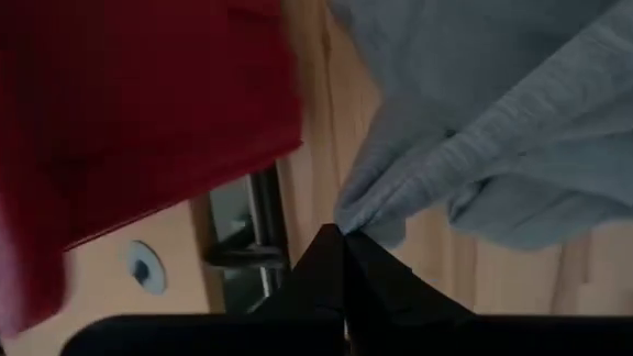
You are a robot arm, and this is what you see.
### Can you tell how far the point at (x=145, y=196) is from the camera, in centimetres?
about 16.9 centimetres

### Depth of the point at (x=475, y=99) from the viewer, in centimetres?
about 24.3 centimetres

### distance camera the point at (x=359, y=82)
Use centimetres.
about 28.6 centimetres

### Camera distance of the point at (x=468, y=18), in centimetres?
about 23.6 centimetres

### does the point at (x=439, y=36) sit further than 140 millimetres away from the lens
yes

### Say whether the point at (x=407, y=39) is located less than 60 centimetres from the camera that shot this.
yes

